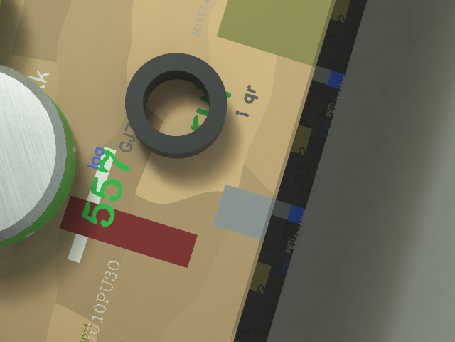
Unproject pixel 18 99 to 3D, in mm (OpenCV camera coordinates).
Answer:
(-94, -32, 339)

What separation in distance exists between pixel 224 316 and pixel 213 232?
4.1 cm

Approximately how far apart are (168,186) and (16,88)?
0.09 metres

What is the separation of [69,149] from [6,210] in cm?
4.0

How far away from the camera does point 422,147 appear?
0.61 meters

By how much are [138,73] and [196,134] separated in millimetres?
40

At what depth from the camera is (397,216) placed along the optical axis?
0.63 meters

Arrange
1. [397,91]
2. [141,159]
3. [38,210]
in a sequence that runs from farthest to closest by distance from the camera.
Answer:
[397,91] > [141,159] > [38,210]

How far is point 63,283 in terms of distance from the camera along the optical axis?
365mm

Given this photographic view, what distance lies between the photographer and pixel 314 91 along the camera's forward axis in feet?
4.25

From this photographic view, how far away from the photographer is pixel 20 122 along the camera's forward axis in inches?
13.31

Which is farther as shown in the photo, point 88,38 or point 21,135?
point 88,38

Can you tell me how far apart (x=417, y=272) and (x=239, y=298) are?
20.0 cm

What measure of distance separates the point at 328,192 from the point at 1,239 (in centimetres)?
77.0

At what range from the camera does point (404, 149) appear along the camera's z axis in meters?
0.68

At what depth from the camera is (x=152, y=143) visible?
0.35 metres

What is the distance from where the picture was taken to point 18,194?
1.097 feet

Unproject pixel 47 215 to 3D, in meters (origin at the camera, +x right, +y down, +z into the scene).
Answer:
(-0.084, 0.021, 0.350)

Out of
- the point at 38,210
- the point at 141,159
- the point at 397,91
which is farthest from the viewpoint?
the point at 397,91

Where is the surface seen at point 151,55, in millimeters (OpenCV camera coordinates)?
(-38, -58, 379)

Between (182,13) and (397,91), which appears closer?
(182,13)

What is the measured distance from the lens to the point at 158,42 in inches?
14.96

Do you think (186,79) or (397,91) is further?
(397,91)
